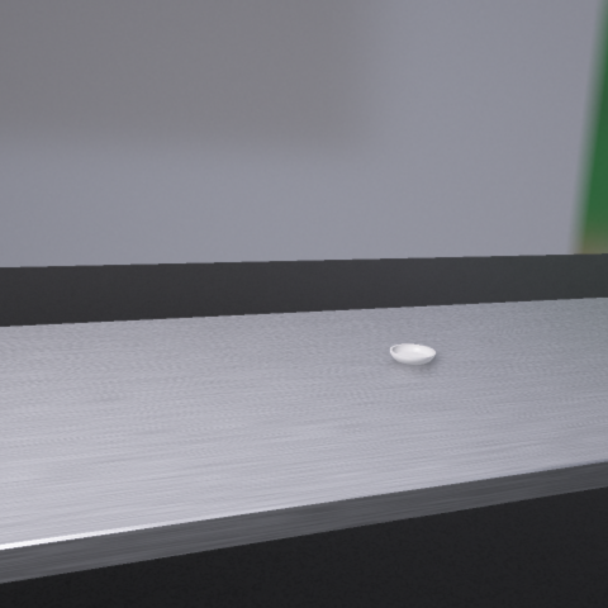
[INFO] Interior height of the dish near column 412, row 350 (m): 0.008
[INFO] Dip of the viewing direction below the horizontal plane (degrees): 14
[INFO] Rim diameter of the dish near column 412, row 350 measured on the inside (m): 0.053
